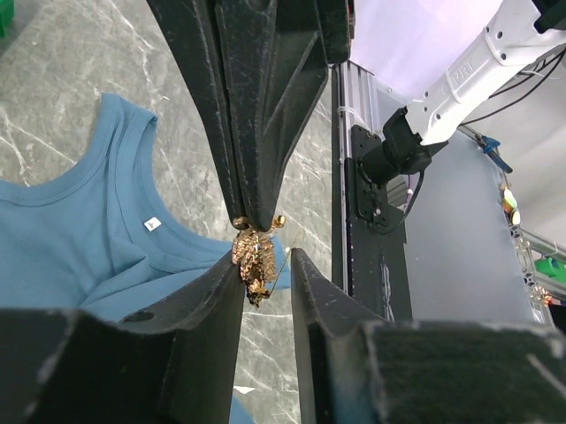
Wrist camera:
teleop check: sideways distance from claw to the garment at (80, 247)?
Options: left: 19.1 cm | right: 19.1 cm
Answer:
left: 19.1 cm
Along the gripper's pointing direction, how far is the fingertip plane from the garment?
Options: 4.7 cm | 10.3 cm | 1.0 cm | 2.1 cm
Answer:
10.3 cm
